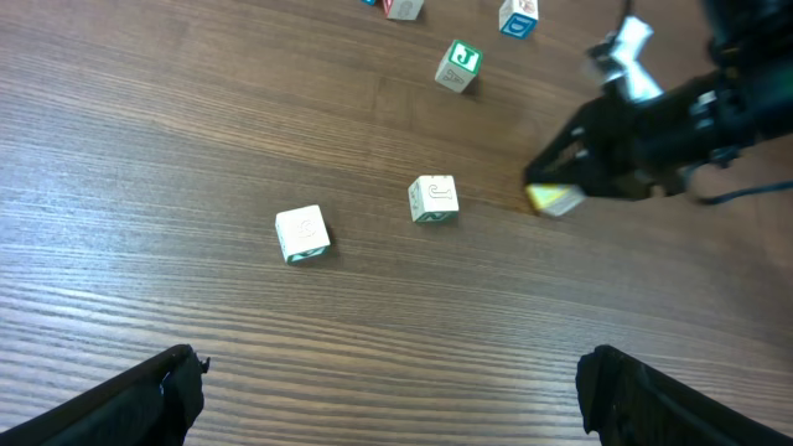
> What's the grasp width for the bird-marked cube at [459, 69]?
Looks like 3.3 cm.
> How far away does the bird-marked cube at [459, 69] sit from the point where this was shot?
Maybe 36.6 cm.
